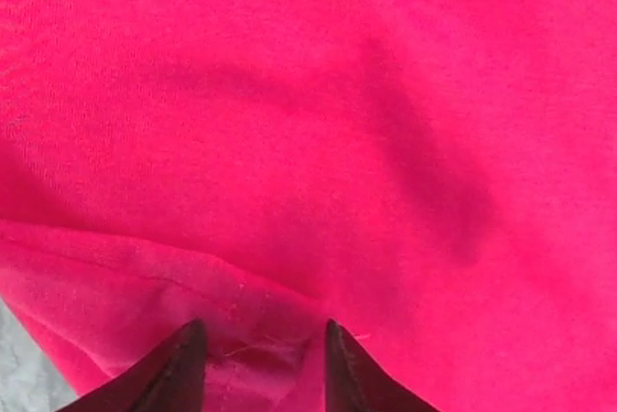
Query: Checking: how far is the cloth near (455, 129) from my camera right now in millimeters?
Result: approx. 130 mm
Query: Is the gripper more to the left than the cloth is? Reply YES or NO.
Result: YES
